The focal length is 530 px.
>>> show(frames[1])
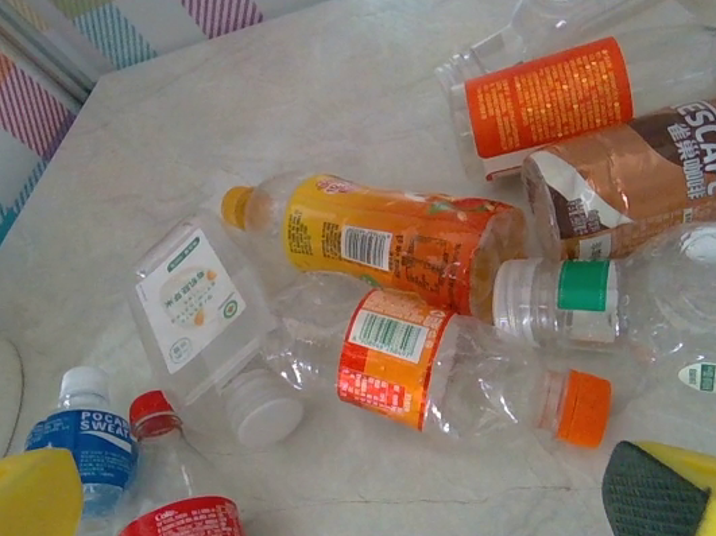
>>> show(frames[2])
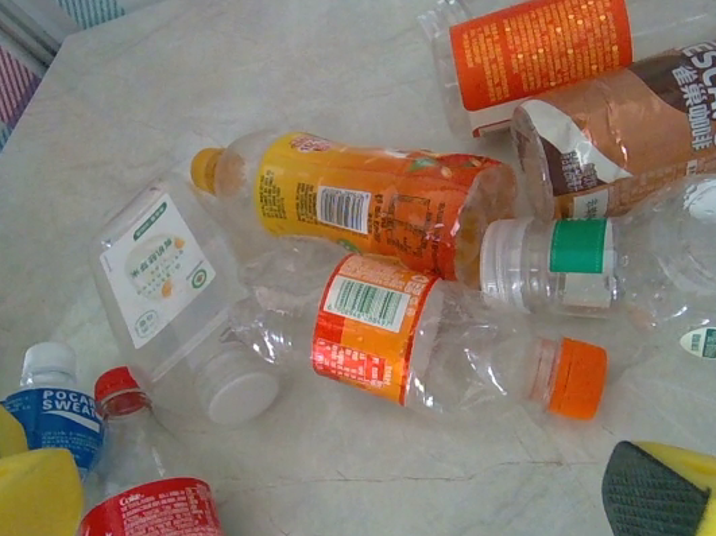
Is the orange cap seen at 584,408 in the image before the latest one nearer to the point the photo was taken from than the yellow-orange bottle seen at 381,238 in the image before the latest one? Yes
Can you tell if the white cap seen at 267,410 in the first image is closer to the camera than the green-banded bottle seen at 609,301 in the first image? No
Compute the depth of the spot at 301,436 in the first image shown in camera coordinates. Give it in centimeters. 29.9 centimeters
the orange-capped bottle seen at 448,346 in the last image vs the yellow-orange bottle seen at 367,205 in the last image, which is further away The yellow-orange bottle
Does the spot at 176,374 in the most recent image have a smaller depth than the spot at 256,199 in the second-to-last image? Yes
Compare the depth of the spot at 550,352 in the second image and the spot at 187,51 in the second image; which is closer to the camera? The spot at 550,352 in the second image
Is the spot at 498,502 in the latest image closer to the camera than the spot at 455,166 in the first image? Yes
